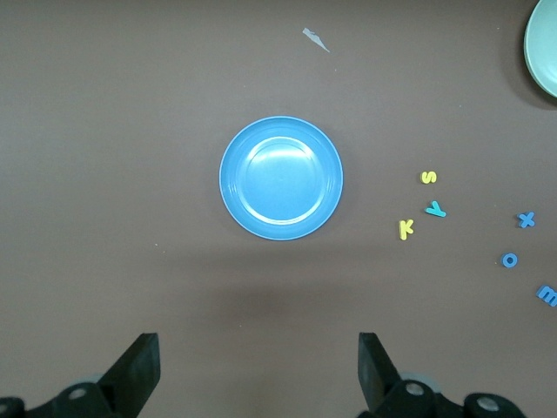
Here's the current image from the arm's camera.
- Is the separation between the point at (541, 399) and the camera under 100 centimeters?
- yes
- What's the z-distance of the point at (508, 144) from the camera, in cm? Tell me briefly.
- 55.9 centimeters or so.
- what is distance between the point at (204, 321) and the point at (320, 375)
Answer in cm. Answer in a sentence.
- I'd say 22.8 centimeters.
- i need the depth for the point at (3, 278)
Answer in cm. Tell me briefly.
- Close to 57.9 centimeters.
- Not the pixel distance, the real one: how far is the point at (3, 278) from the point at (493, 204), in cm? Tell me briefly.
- Around 85.1 centimeters.
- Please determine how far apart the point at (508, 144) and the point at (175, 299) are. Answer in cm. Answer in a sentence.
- They're about 62.3 centimeters apart.
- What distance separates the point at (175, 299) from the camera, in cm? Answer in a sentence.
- I'd estimate 58.3 centimeters.
